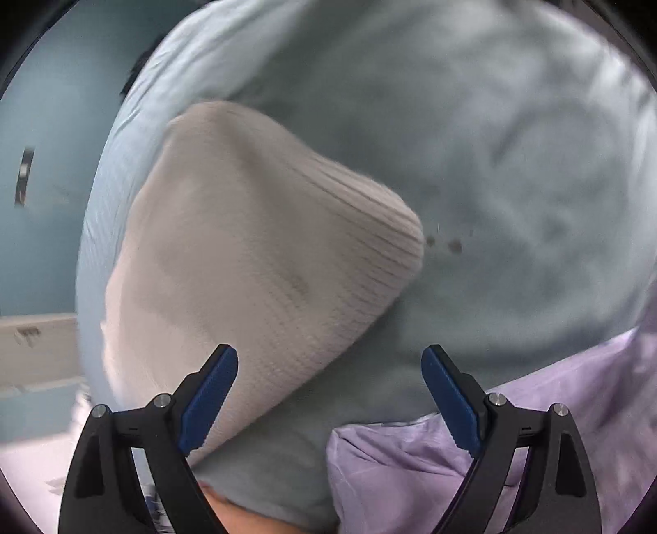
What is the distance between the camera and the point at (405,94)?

10 cm

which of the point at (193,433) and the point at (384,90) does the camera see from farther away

the point at (384,90)

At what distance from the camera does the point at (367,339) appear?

11 cm

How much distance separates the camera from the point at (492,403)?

6 cm

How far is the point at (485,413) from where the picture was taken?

6 cm

